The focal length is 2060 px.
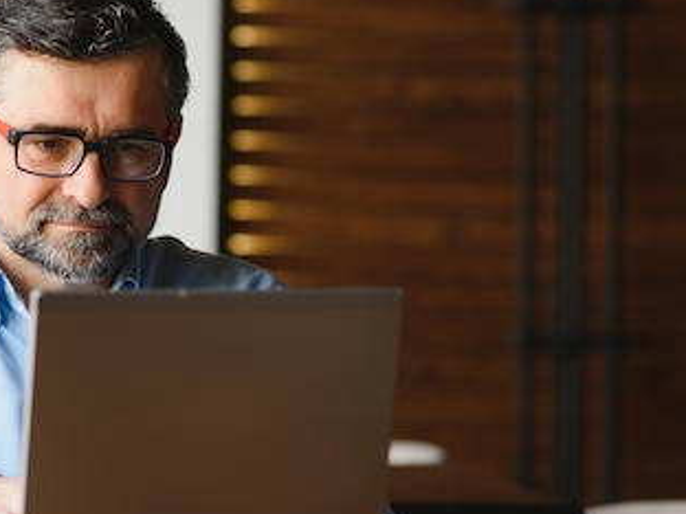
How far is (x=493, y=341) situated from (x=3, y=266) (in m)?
3.09

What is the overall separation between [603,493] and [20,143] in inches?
124

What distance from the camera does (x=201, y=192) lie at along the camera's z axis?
522 cm

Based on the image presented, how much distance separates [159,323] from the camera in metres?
1.87

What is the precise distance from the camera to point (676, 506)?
12.6 feet

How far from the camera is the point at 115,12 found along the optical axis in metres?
2.44

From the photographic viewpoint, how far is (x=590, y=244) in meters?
5.49

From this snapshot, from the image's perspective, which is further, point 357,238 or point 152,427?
point 357,238

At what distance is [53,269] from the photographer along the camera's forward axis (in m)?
2.43

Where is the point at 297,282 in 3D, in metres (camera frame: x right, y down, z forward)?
(-0.12, 0.07, 5.42)

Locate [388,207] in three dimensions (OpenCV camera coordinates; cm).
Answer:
(12, -13, 546)

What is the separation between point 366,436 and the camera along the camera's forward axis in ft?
6.60

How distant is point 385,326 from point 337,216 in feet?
11.3

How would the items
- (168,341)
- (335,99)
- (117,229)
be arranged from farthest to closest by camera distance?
(335,99) → (117,229) → (168,341)

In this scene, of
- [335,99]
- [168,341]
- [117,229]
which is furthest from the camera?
[335,99]

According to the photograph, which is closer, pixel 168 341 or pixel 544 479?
pixel 168 341

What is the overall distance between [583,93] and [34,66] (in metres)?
3.14

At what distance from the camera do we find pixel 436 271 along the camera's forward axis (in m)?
5.48

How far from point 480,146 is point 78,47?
10.3 ft

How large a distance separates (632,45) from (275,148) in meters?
0.99

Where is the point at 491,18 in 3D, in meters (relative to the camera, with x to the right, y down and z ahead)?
(0.39, -0.63, 5.47)

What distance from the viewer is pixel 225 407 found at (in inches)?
75.8
